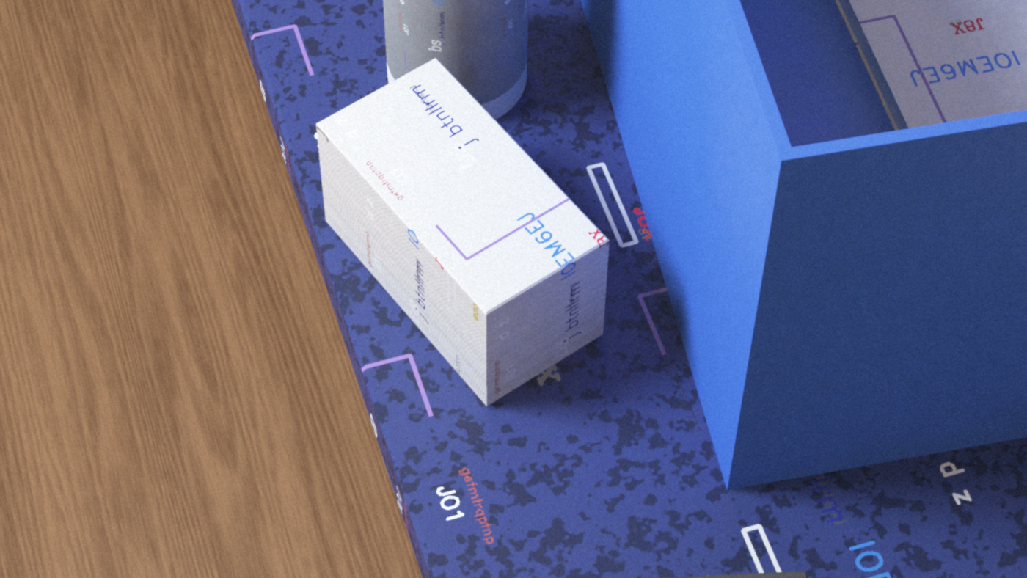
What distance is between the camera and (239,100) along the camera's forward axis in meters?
2.282

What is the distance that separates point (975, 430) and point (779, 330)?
5.48 inches

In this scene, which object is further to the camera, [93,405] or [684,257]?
[93,405]

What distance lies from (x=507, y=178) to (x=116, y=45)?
4.707ft

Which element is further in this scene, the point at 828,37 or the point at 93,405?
the point at 93,405

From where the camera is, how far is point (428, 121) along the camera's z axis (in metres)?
0.976

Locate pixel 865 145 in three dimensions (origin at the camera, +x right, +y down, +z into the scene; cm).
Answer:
(12.0, -4.9, 77.8)

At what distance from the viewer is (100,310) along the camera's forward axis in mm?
2134

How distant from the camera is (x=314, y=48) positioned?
3.584 feet

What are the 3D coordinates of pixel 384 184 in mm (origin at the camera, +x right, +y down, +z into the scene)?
(-54, -44, 957)

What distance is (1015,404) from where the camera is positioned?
94.5 centimetres

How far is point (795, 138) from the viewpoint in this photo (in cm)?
105.9

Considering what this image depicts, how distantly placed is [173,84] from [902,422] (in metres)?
1.467

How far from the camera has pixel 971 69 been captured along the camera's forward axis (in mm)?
1063

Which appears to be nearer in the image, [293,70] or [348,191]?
[348,191]

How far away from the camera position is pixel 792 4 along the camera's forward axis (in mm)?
1107

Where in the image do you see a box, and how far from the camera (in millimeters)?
(463, 229), 943 millimeters

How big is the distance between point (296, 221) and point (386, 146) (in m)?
1.237
